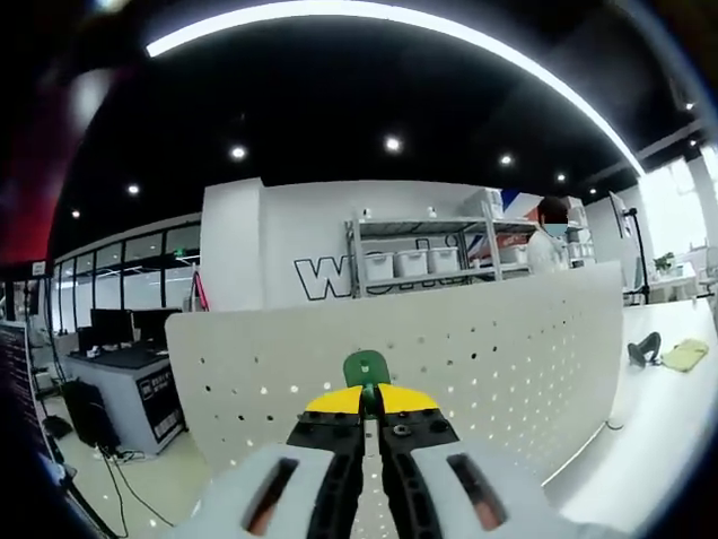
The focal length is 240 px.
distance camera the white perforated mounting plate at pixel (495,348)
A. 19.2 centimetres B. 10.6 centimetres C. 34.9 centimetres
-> A
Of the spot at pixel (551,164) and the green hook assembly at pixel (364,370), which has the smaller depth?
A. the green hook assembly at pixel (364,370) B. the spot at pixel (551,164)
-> A
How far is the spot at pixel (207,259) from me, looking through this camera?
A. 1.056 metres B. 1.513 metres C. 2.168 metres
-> C
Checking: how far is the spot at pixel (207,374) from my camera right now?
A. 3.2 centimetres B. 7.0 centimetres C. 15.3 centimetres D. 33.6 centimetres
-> C
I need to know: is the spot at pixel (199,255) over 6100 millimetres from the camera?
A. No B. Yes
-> A
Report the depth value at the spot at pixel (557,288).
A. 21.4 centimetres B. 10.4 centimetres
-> A
